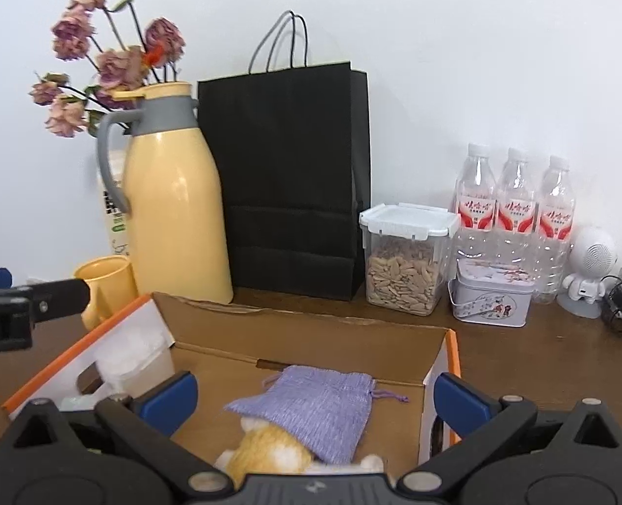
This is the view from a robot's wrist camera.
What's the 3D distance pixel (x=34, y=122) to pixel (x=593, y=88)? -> They're about 52.7 inches apart.
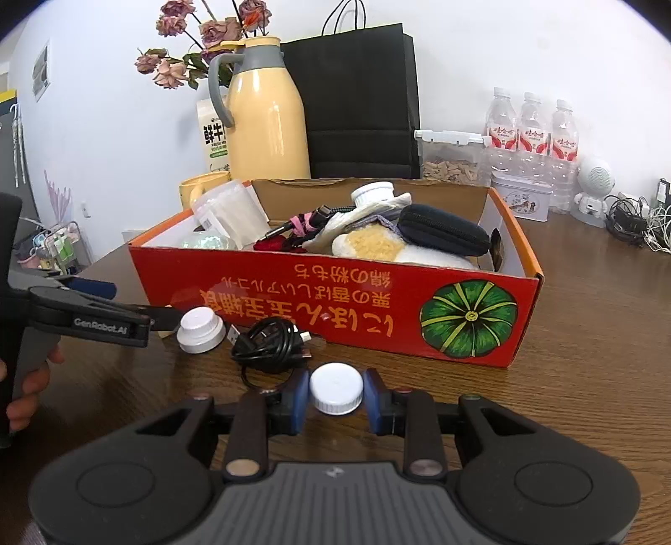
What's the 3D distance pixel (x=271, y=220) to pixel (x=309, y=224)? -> They're about 7.4 inches apart.
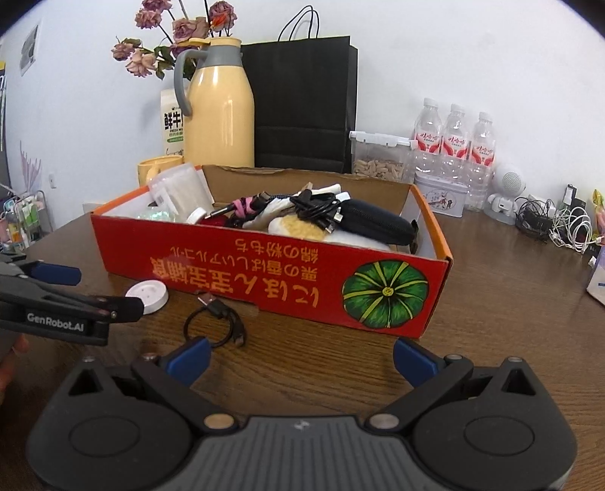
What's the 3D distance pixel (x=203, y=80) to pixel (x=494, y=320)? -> They're about 21.8 inches apart.
